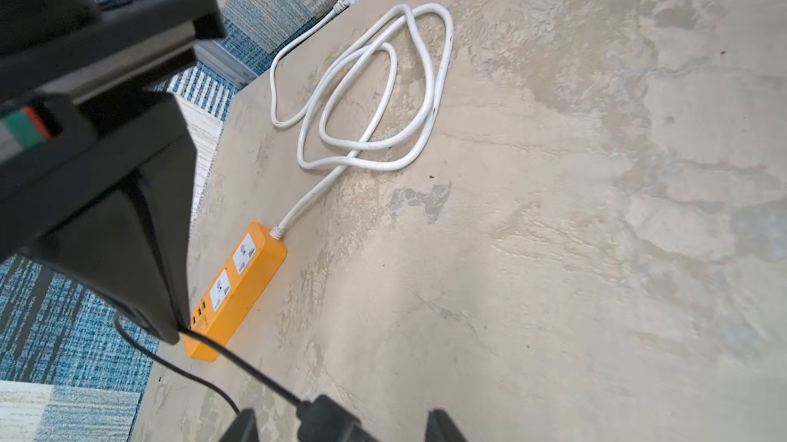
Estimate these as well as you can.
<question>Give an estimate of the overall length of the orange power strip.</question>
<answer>12.6 centimetres</answer>
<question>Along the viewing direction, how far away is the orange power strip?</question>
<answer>37.5 centimetres</answer>
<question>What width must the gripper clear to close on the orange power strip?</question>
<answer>5.3 centimetres</answer>
